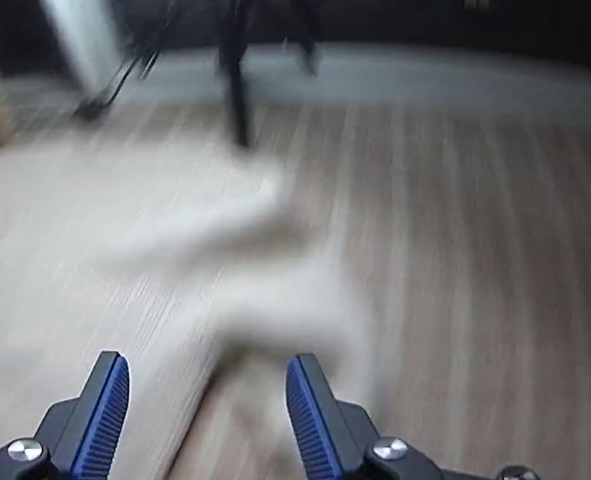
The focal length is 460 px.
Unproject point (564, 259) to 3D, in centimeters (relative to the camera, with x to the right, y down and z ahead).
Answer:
(19.8, 1.3, 29.0)

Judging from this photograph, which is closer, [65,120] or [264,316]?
[264,316]

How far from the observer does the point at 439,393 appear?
24.9cm

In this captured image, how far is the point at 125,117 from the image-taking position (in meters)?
0.462

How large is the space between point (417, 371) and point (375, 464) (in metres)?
0.201

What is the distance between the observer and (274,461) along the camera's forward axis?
9.18 inches

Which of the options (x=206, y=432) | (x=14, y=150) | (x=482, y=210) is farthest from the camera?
(x=14, y=150)

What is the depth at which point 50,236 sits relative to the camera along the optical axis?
1.172 ft

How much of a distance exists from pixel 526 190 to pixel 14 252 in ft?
1.438

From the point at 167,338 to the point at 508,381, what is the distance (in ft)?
0.724

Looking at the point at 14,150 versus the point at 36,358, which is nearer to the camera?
the point at 36,358

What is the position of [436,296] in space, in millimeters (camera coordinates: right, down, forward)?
(93, 36, 289)

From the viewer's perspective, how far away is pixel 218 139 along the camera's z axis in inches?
16.29

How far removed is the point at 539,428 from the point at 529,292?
0.092m

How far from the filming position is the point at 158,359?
27.9 cm

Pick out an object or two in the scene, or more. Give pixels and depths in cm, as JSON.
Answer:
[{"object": "blurred beige garment", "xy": [279, 270], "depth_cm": 31.4}]

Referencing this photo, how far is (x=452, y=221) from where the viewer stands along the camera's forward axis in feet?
1.060

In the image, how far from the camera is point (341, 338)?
0.907 ft
